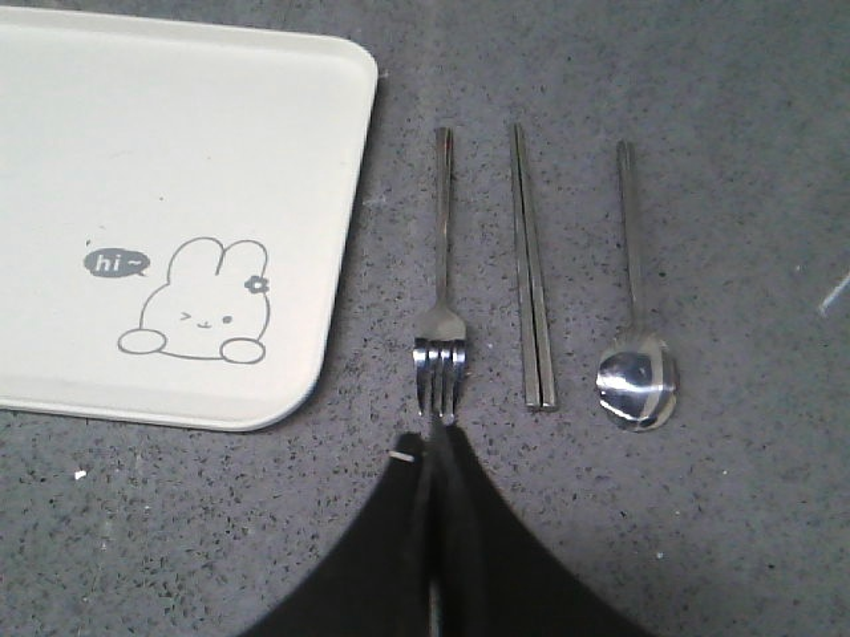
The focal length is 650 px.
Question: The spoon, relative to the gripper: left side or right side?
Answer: right

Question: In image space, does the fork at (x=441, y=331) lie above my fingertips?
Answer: yes

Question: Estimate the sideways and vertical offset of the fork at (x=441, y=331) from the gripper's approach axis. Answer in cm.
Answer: 0.6cm to the right, 5.3cm down

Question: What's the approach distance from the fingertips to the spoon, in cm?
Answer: 17.7cm

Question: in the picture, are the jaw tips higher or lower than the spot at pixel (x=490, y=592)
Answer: higher

